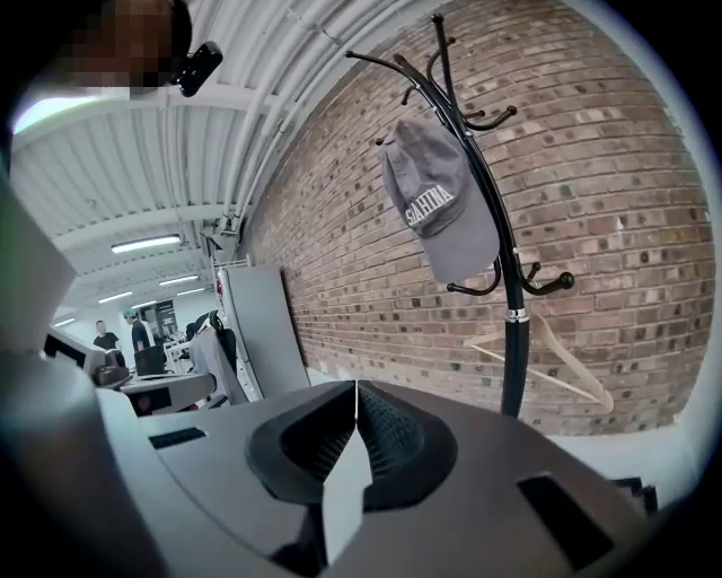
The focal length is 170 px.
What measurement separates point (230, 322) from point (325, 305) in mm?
959

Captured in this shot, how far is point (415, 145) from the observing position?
198 millimetres

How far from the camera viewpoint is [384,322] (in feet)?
3.014

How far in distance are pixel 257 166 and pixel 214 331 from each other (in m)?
1.696

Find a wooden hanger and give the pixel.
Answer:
[573, 367]

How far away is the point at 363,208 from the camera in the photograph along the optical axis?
34.01 inches

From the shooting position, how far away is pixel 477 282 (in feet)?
1.846

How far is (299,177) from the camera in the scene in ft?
4.127

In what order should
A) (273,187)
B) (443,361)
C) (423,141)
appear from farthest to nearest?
1. (273,187)
2. (443,361)
3. (423,141)

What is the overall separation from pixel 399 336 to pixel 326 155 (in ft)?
4.152

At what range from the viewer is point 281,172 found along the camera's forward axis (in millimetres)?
1480

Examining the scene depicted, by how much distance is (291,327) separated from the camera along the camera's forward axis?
1715mm

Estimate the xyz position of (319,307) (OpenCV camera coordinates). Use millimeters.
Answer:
(-317, 117, 1359)

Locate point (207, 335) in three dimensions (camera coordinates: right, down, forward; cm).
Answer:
(-98.6, 27.7, 87.6)

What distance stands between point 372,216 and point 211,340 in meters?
1.211

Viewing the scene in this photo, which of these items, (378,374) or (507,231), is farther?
(378,374)

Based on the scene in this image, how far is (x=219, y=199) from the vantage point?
2.133 metres

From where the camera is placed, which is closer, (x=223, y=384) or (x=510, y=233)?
(x=510, y=233)
